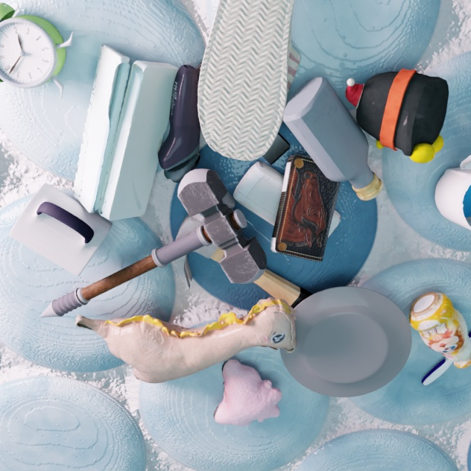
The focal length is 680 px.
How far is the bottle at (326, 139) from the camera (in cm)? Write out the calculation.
Edges: (298, 92), (377, 195)
True size: about 15.6 cm
Size in pixels = sqrt((377 - 298)^2 + (195 - 92)^2) = 130 px
Depth = focal length * true size / size in pixels = 680 * 15.6 / 130 = 81.6 cm
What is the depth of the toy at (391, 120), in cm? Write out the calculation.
Edges: (345, 95), (448, 95)
True size: about 12.1 cm
Size in pixels = 448 - 345 = 103 px
Depth = focal length * true size / size in pixels = 680 * 12.1 / 103 = 79.9 cm
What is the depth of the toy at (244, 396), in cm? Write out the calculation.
Edges: (214, 412), (279, 412)
True size: about 9.2 cm
Size in pixels = 279 - 214 = 65 px
Depth = focal length * true size / size in pixels = 680 * 9.2 / 65 = 96.2 cm
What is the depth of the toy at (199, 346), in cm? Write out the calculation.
Edges: (77, 324), (286, 303)
True size: about 27.5 cm
Size in pixels = sqrt((286 - 77)^2 + (324 - 303)^2) = 210 px
Depth = focal length * true size / size in pixels = 680 * 27.5 / 210 = 89.0 cm
